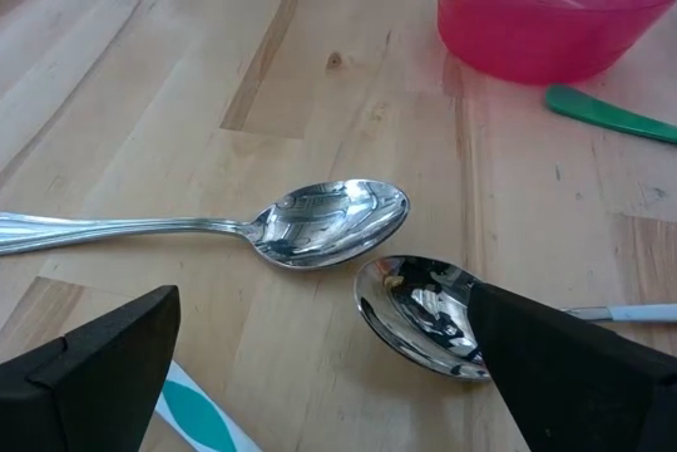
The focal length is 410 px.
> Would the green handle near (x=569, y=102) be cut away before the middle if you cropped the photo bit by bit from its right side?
yes
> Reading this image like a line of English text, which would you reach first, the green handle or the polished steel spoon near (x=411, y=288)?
the polished steel spoon
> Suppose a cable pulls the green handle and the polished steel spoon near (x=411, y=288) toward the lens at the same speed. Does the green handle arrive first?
no
